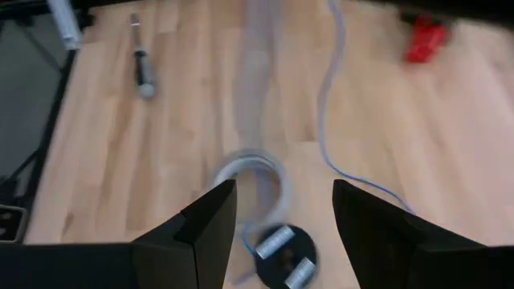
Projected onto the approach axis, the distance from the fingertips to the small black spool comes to 130 mm.
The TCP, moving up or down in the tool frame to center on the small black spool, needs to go 178 mm down.
